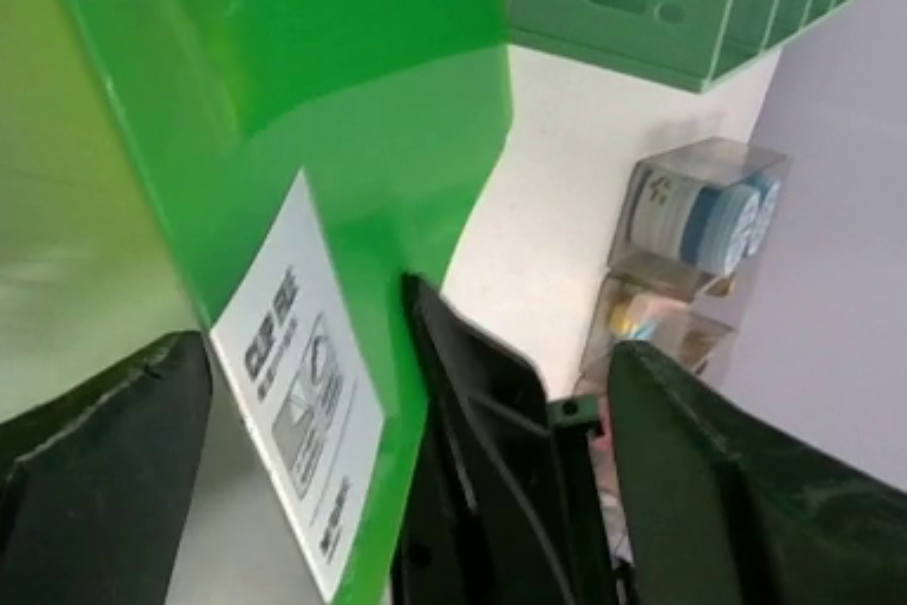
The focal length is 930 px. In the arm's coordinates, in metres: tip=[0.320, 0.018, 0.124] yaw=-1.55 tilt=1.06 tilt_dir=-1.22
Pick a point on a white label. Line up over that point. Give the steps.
White label: pixel (284, 339)
Where the gripper would land: (255, 296)
Gap right in the image ~ 0.006 m
Gap up in the image ~ -0.013 m
Image right, in the arm's axes = (cos(yaw), sin(yaw)) = (cos(-1.55), sin(-1.55)) = (0.021, -1.000)
Image up, in the arm's axes = (-sin(yaw), cos(yaw)) = (1.000, 0.021)
Move = gap right * image right + gap up * image up = 0.006 * (0.021, -1.000) + (-0.013) * (1.000, 0.021) = (-0.013, -0.006) m
Target = tip + move = (0.320, 0.018) + (-0.013, -0.006) = (0.307, 0.012) m
Length of the move = sqrt((-0.013)**2 + (-0.006)**2) = 0.014 m
Already lined up (within 0.02 m)? 0.014 < 0.02, so yes
